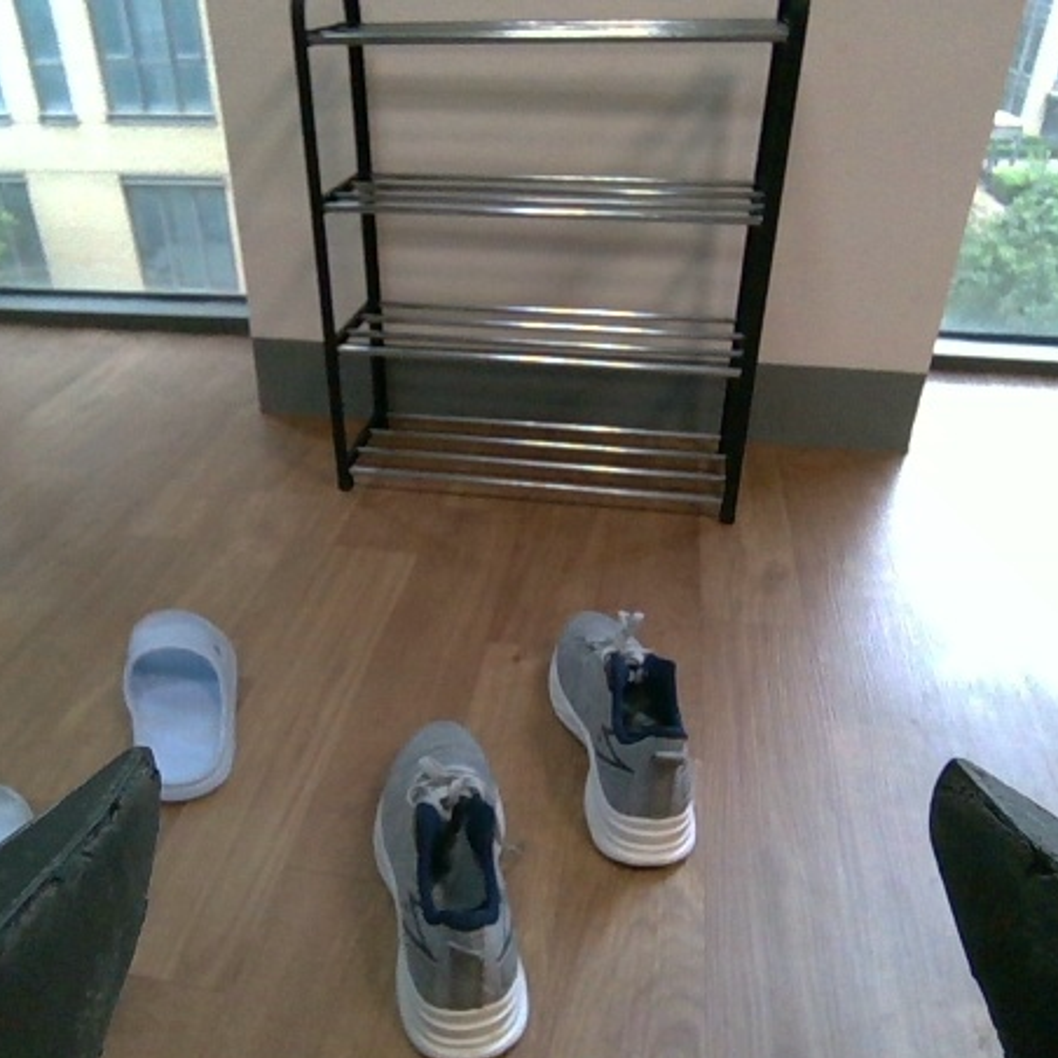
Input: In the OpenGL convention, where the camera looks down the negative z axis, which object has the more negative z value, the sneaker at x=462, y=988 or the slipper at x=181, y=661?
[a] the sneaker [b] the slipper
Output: [b]
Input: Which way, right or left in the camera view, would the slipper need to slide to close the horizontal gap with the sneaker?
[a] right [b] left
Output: [a]
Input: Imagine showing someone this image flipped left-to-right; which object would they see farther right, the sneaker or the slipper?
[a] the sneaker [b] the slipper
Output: [b]
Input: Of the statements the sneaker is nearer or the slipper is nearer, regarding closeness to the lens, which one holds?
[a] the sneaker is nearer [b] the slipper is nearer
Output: [a]
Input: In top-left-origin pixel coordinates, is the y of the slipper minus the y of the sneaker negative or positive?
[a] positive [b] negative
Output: [b]
